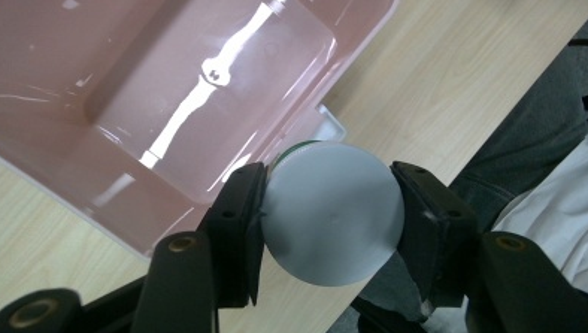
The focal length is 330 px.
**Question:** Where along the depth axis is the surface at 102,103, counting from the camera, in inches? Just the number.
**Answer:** 11.2

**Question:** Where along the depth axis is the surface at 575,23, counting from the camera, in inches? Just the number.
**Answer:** 13.2

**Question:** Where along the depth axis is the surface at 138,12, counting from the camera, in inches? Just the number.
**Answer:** 10.9

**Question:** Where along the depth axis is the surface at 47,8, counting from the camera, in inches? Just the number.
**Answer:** 7.5

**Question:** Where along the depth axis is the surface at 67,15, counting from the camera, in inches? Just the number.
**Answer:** 8.3

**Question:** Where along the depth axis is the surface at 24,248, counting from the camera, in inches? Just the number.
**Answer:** 11.4

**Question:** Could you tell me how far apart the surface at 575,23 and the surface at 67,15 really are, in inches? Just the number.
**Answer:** 18.2

